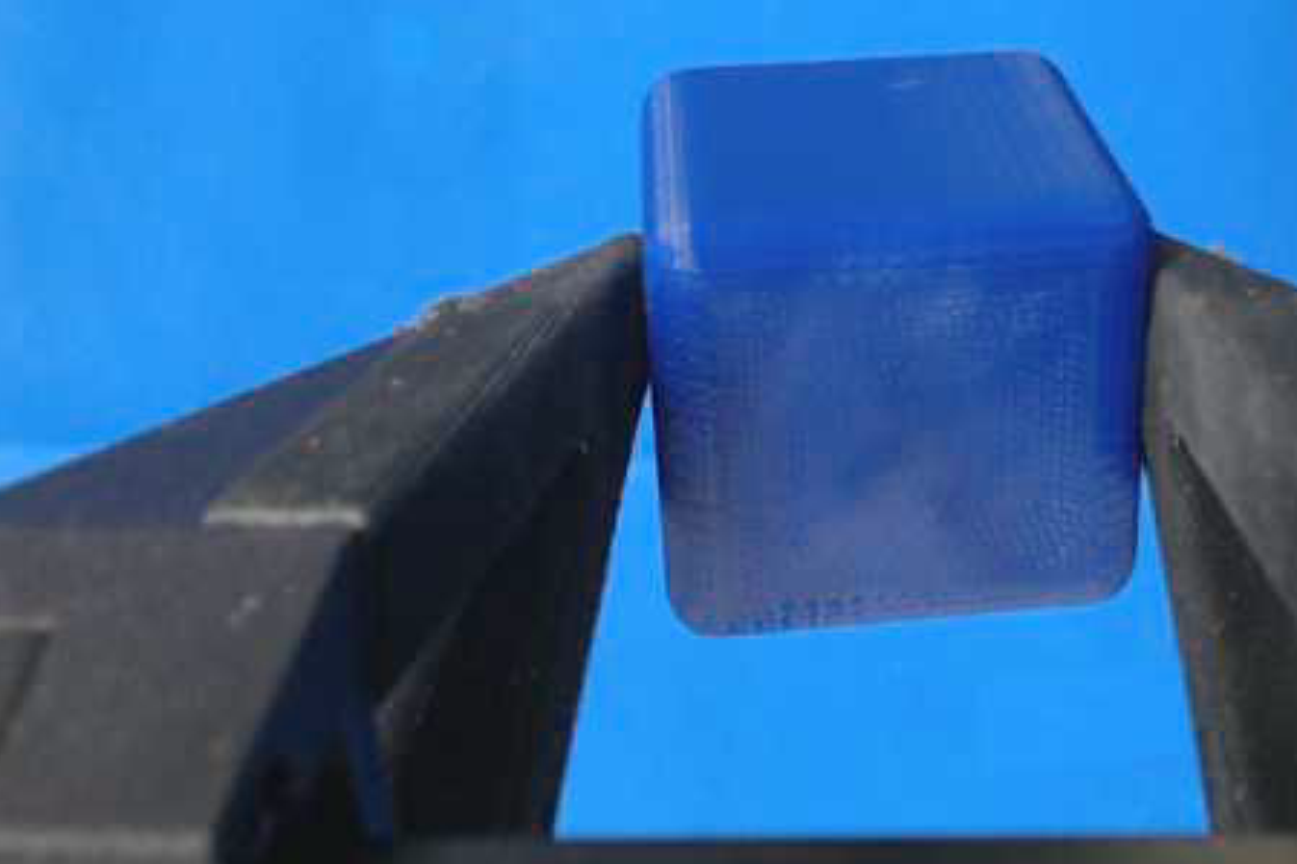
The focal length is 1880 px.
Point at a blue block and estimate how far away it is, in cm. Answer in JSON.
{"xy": [896, 249], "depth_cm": 13.4}
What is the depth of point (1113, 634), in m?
0.385
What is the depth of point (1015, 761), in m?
0.372
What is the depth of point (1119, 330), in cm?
13.8
